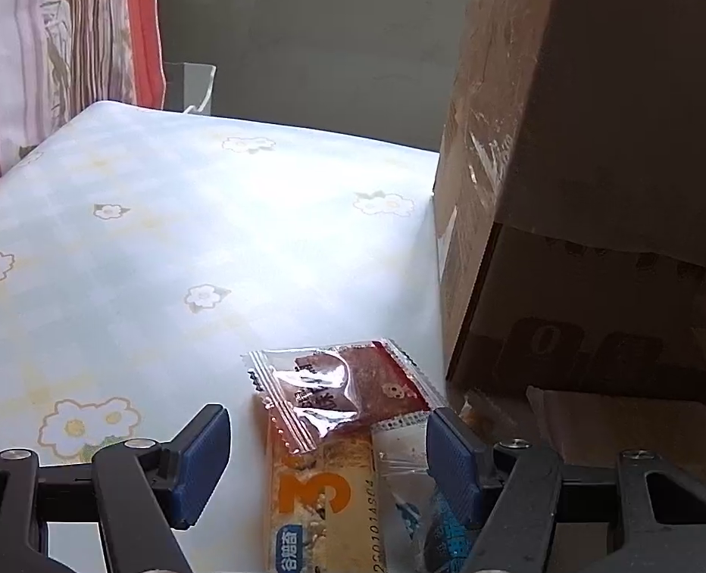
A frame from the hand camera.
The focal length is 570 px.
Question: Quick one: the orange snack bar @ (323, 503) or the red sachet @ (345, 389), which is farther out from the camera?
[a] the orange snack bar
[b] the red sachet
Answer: [b]

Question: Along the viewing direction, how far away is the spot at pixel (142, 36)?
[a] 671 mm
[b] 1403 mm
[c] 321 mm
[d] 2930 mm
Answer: [a]

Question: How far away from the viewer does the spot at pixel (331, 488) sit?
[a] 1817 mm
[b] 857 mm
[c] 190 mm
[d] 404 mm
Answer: [c]

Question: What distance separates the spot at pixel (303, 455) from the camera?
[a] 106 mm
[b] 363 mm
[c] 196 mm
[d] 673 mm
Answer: [c]

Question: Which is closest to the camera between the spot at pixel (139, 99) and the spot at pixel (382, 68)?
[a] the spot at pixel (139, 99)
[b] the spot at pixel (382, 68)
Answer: [a]

